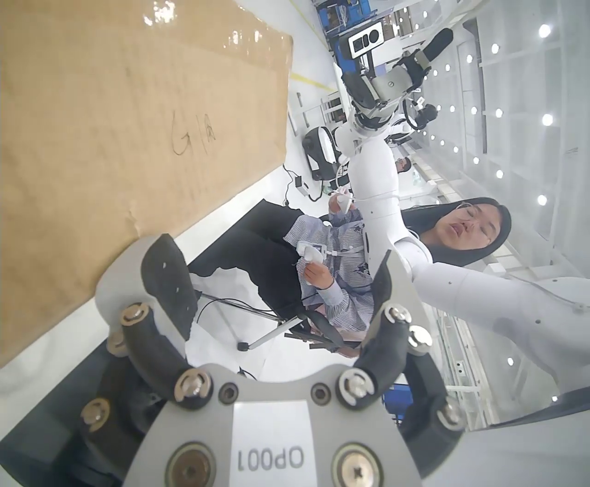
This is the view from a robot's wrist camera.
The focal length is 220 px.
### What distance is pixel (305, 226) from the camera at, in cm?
85.6cm

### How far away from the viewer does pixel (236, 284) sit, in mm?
1358mm

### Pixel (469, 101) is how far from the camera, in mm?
5643mm

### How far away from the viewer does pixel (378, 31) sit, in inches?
12.9in

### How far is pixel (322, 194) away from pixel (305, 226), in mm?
2695mm

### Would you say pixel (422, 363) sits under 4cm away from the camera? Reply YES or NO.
NO

